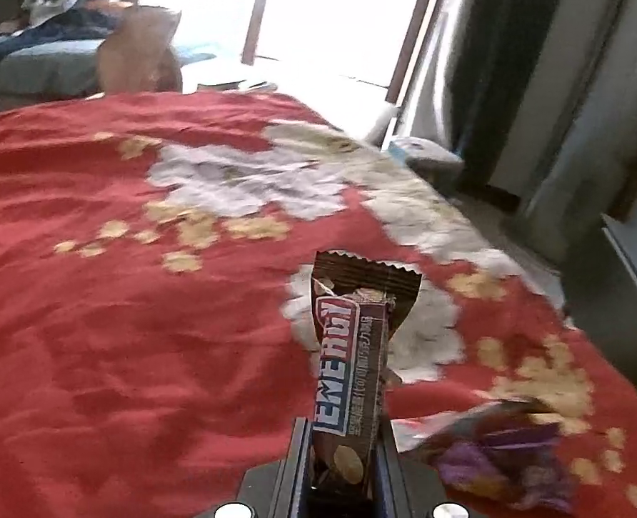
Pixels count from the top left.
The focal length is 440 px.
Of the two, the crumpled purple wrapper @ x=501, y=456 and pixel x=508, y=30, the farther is pixel x=508, y=30.
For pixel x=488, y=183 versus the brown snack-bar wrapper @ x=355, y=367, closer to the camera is the brown snack-bar wrapper @ x=355, y=367.
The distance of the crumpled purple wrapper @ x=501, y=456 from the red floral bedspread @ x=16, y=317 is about 23.9 cm.
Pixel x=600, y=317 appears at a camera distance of 98.3 cm.
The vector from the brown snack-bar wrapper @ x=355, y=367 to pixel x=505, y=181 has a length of 210.8 cm.
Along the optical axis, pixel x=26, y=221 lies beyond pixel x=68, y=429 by 10.4 cm.
